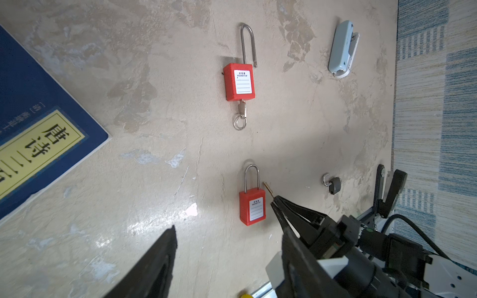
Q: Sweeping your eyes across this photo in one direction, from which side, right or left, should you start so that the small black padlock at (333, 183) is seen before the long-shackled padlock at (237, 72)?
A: Right.
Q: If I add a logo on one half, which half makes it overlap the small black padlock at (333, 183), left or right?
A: Right.
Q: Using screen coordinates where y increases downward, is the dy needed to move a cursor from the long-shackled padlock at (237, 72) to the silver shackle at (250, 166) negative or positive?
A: Positive.
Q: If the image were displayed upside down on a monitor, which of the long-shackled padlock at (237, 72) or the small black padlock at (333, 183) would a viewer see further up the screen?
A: The small black padlock.
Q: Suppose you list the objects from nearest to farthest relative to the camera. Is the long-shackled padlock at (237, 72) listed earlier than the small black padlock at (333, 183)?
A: Yes.
